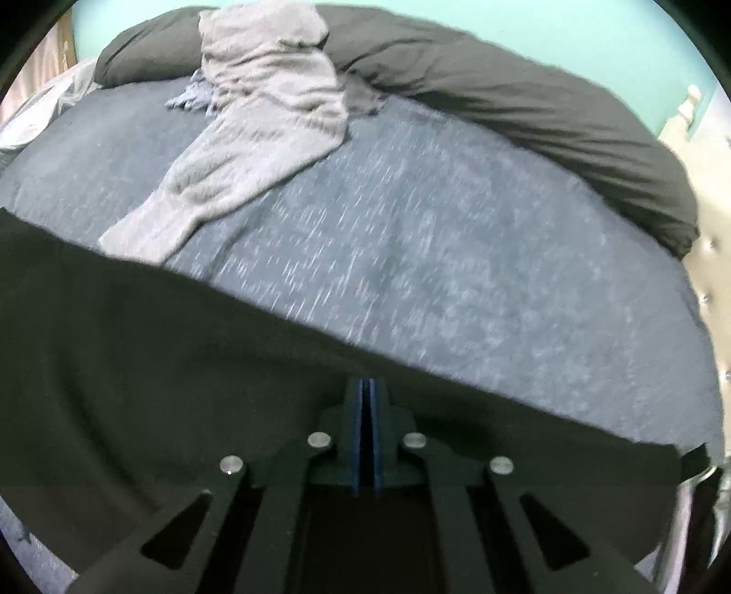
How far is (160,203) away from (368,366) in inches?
8.52

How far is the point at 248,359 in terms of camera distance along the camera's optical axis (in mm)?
121

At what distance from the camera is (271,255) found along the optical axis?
7.09 inches

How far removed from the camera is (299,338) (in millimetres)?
131

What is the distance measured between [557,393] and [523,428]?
65 mm

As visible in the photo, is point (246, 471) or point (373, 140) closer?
point (246, 471)

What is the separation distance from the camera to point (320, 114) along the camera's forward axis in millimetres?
268

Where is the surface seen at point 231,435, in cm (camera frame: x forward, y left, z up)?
(10.5, 5.8, -5.3)

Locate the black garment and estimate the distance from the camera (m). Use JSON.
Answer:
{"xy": [160, 365], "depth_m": 0.110}

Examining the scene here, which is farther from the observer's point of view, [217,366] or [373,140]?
[373,140]

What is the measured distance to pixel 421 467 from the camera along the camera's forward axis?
68 mm

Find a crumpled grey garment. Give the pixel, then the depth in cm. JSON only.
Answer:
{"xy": [270, 114], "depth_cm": 26.4}

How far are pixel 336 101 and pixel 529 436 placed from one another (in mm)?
380

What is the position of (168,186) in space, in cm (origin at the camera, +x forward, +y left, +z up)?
(18.7, 17.5, 11.4)

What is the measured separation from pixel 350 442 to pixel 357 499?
0.020 m

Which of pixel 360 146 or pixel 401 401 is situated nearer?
pixel 401 401

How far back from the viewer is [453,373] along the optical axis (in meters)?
0.162

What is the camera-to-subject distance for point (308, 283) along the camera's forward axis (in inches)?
6.88

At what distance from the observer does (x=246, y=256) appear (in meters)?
0.175
